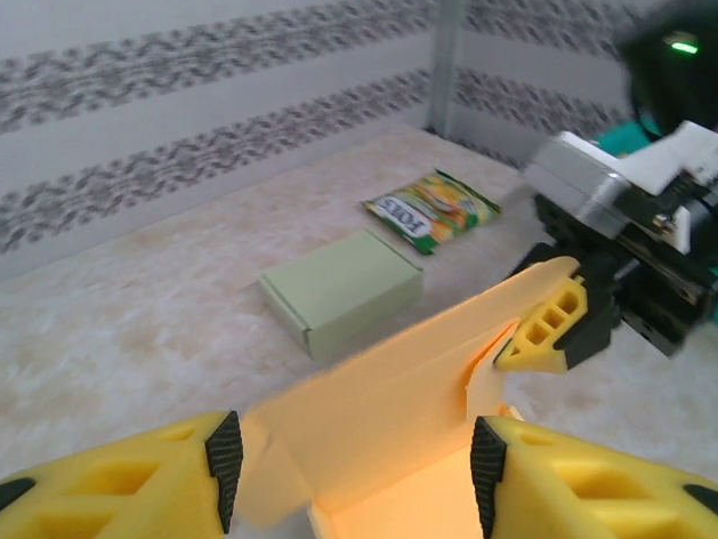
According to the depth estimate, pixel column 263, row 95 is 66.2 centimetres from the camera.
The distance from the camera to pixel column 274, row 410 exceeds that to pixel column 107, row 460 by 12.4 centimetres.
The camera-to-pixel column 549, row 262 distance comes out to 22.6 centimetres.
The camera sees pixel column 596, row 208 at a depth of 18.4 centimetres.
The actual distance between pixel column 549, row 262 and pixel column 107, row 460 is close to 20.9 centimetres.
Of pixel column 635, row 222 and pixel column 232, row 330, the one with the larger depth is pixel column 232, row 330.
